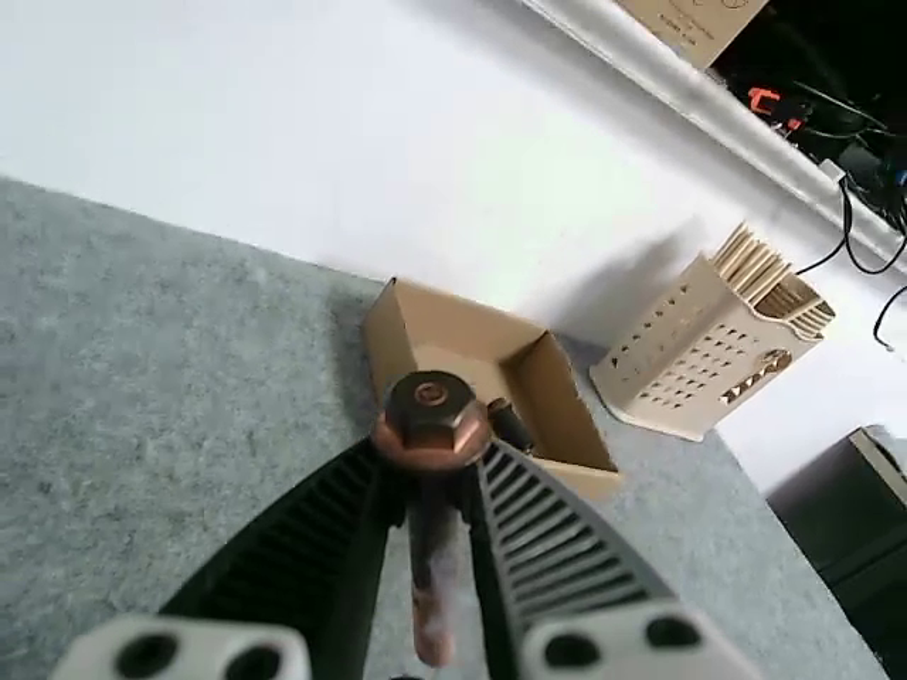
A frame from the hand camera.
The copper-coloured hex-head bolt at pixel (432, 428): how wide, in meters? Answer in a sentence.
The copper-coloured hex-head bolt at pixel (432, 428) is roughly 0.020 m across.
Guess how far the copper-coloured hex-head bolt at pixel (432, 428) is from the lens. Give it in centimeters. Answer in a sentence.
The distance from the camera to the copper-coloured hex-head bolt at pixel (432, 428) is 11.3 cm.
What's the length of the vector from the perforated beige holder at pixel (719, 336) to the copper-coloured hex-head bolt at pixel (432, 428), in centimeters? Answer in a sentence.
A string stretched from the perforated beige holder at pixel (719, 336) to the copper-coloured hex-head bolt at pixel (432, 428) would measure 48.6 cm.
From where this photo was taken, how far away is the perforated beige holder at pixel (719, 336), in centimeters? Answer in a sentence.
From the viewpoint of this photo, the perforated beige holder at pixel (719, 336) is 54.2 cm away.
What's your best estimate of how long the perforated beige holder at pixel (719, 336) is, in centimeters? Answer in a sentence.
Measured along its longest side, the perforated beige holder at pixel (719, 336) is about 19.2 cm.
